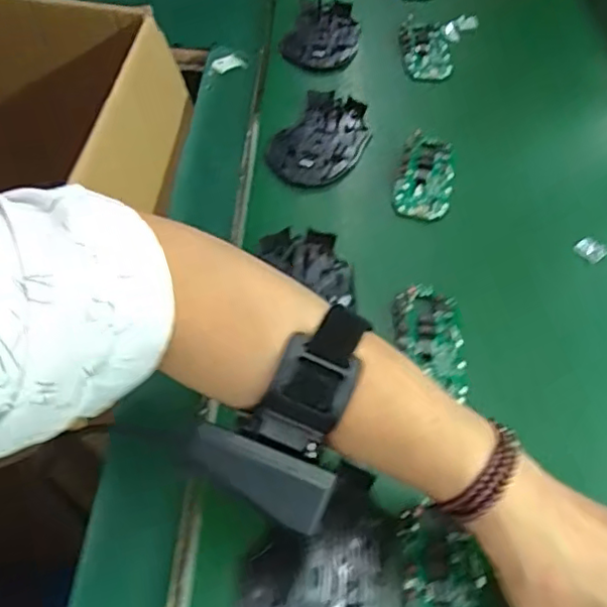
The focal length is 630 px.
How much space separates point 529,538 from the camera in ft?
0.90

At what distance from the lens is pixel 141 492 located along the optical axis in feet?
1.12

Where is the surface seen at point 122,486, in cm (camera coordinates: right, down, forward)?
(-9.7, 9.8, 34.0)

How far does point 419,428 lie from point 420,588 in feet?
0.37

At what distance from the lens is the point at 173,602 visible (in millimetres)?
332

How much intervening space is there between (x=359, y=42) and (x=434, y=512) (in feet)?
1.49

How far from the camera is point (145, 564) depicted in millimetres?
336

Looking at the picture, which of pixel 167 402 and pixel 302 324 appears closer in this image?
pixel 302 324

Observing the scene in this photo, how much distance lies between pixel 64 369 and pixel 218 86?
0.39m

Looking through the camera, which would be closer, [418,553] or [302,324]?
[302,324]

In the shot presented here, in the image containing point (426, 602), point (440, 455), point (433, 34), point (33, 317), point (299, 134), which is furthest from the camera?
point (433, 34)

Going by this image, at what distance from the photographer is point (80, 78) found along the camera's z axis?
0.58 m

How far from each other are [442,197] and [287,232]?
0.13 metres

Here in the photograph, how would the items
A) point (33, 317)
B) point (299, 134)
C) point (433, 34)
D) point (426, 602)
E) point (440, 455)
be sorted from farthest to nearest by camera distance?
point (433, 34) → point (299, 134) → point (426, 602) → point (440, 455) → point (33, 317)

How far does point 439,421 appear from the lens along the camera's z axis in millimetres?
283

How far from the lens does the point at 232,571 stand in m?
0.35

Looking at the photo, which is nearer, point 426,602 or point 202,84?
point 426,602

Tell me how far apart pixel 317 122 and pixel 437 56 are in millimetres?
150

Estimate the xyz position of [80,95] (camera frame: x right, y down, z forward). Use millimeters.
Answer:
(-210, -195, 595)

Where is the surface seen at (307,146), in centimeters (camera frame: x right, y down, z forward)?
(0.3, -13.2, 53.2)

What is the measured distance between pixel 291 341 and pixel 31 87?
43.9 centimetres

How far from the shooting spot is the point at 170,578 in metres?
0.34

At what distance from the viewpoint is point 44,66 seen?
1.835ft
